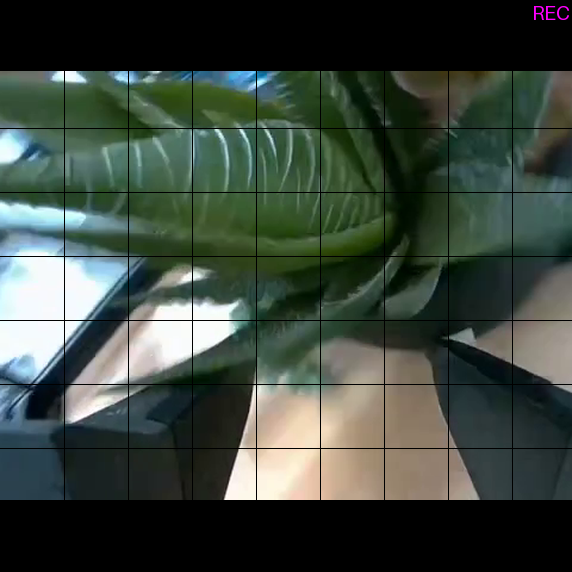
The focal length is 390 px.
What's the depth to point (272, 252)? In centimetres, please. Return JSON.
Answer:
{"estimate_cm": 8.3}
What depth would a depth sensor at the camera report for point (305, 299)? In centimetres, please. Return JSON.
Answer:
{"estimate_cm": 9.7}
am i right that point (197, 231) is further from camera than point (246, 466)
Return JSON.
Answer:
{"estimate": false}
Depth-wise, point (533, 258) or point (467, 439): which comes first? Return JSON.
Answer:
{"estimate": "point (467, 439)"}
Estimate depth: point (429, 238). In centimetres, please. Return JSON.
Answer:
{"estimate_cm": 9.7}
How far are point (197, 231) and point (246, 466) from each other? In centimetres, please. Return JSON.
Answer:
{"estimate_cm": 10.9}
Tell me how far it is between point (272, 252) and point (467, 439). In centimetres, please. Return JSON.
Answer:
{"estimate_cm": 6.0}
